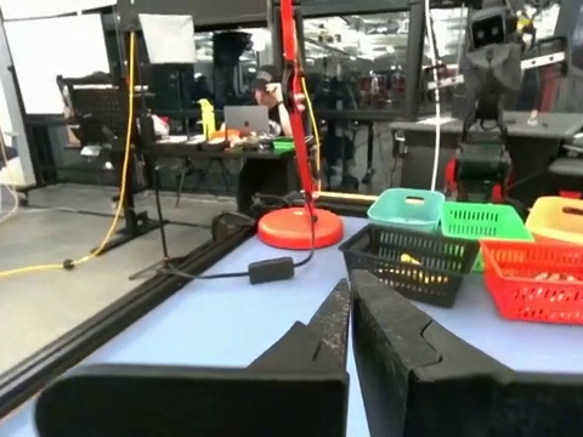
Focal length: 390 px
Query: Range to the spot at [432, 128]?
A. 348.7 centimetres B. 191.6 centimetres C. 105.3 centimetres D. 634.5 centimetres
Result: C. 105.3 centimetres
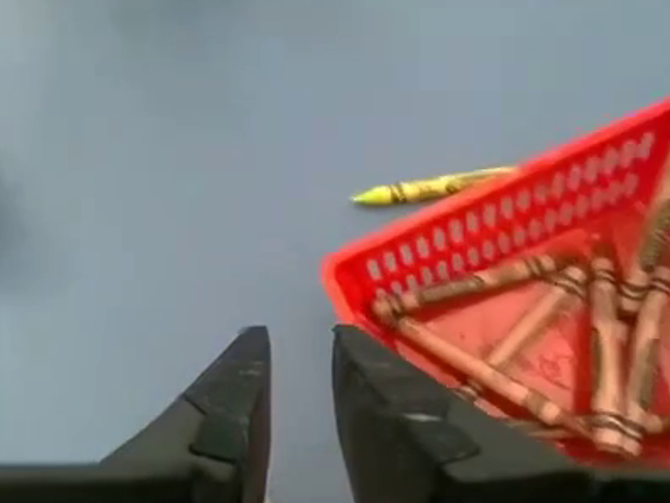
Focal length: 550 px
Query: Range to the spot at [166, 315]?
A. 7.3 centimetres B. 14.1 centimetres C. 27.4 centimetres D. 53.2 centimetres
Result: C. 27.4 centimetres
